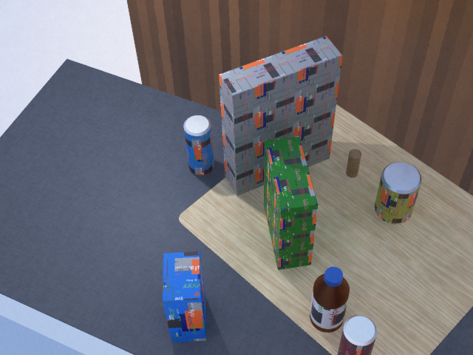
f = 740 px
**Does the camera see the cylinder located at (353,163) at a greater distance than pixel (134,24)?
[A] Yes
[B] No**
[B] No

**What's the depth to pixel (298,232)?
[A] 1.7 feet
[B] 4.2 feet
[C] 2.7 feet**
[B] 4.2 feet

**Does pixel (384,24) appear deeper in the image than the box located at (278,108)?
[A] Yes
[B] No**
[A] Yes

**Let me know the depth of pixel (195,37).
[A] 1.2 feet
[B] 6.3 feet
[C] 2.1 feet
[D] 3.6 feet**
[B] 6.3 feet

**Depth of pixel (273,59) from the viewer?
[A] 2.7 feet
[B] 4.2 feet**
[B] 4.2 feet

